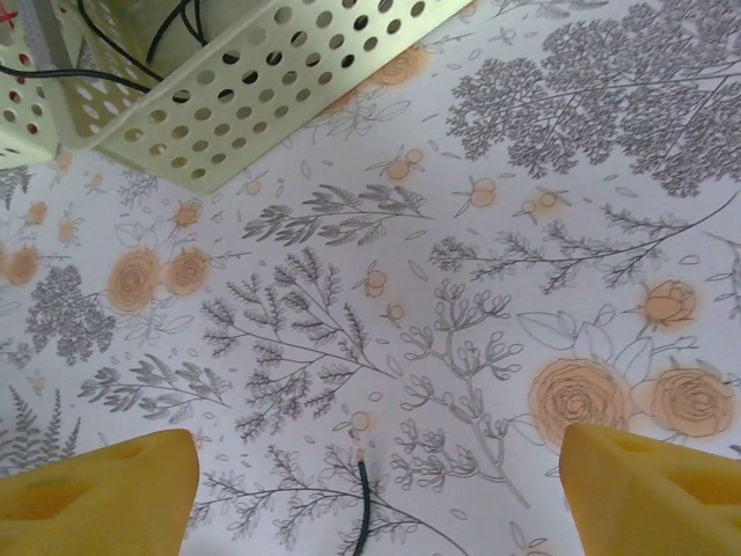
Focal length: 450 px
Question: Someone who gets it right says the wallpaper is on which side of the gripper in the camera view, right or left?
Answer: Right.

Question: To lose sight of the wallpaper as quickly as possible by panning, which way should the camera go, right or left?
Answer: Left.

